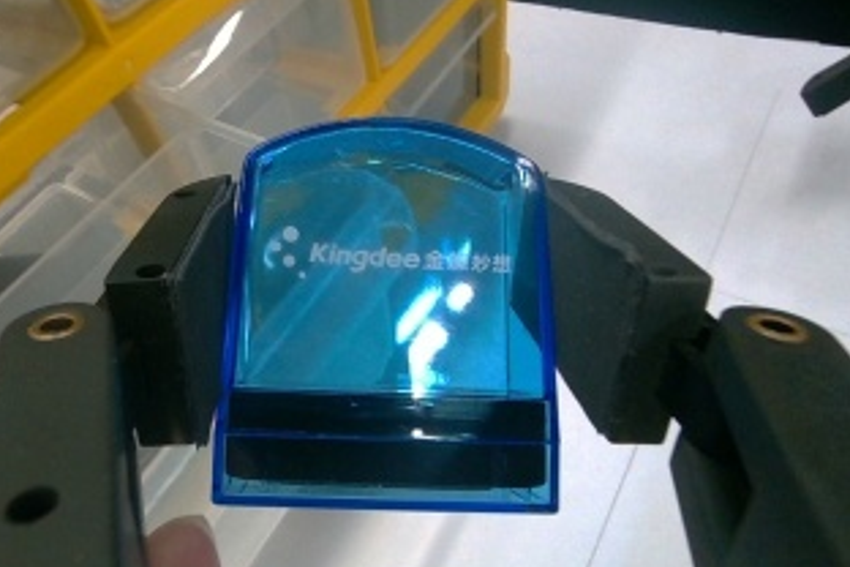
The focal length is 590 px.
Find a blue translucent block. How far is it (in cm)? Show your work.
Pixel: (388, 404)
Edge pixels: (385, 508), (395, 121)
Size in the image = √((395 − 385)² + (508 − 121)²) = 387 px
Real size ≈ 6.4 cm
Distance from the camera = focal length × real size / size in the image = 590 × 6.4 / 387 = 9.8 cm
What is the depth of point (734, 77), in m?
0.422
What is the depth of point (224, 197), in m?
0.102
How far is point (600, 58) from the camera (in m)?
0.463
